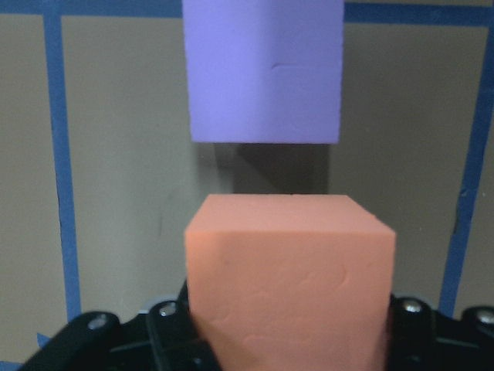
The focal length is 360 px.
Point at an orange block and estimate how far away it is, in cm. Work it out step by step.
Location: (290, 272)
Edge pixels: (187, 282), (390, 282)
Span in pixels = 390 - 187 = 203 px
Actual span ≈ 5.9 cm
Depth = focal length · actual span / span in pixels = 360 · 5.9 / 203 = 10.5 cm
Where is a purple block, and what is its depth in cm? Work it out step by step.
Location: (265, 58)
Edge pixels: (187, 71), (341, 71)
Span in pixels = 341 - 187 = 154 px
Actual span ≈ 5.9 cm
Depth = focal length · actual span / span in pixels = 360 · 5.9 / 154 = 13.8 cm
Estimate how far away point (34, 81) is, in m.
0.206
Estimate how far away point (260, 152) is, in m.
0.209
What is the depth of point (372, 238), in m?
0.102
